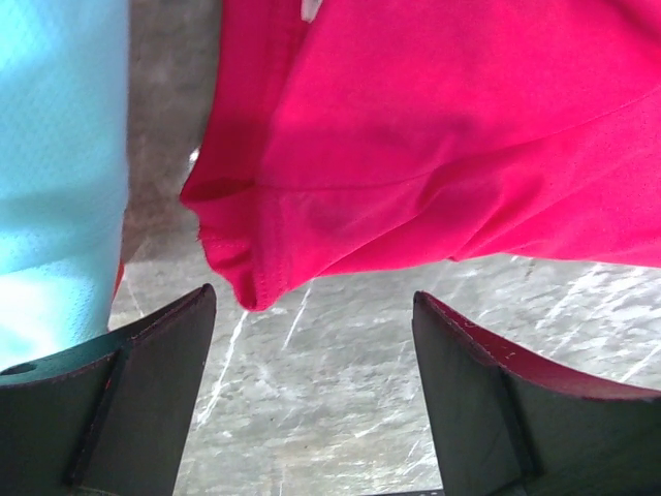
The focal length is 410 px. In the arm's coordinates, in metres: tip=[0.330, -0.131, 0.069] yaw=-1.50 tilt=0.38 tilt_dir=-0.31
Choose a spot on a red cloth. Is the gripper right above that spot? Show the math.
Red cloth: pixel (386, 133)
Where the gripper would land: (305, 257)
Error right in the picture ≈ 0.037 m
Error up in the picture ≈ 0.049 m
Picture right, in the arm's axes = (cos(yaw), sin(yaw)) = (cos(-1.50), sin(-1.50)) = (0.071, -0.997)
Picture up, in the arm's axes = (-sin(yaw), cos(yaw)) = (0.997, 0.071)
Move = error right × picture right + error up × picture up = 0.037 × (0.071, -0.997) + 0.049 × (0.997, 0.071) = (0.051, -0.033) m
Goal = tip + move = (0.330, -0.131) + (0.051, -0.033) = (0.381, -0.164) m
Distance to move = √(0.051² + (-0.033)²) = 0.061 m
Lined up (within 0.02 m)? 0.061 ≥ 0.02, so no
